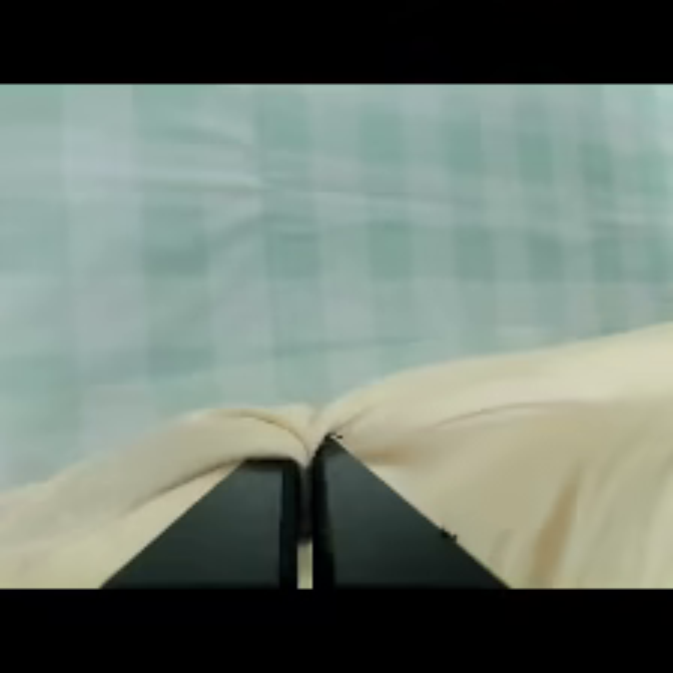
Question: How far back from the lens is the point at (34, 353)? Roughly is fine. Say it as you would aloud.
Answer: thirty-seven centimetres

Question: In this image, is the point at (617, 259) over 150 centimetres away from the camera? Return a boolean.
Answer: false

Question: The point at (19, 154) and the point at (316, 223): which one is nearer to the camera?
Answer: the point at (19, 154)

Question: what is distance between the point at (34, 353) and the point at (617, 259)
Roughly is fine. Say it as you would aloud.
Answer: forty-eight centimetres

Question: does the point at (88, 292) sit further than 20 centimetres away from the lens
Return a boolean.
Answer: true

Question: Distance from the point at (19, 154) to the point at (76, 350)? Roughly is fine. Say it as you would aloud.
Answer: eleven centimetres

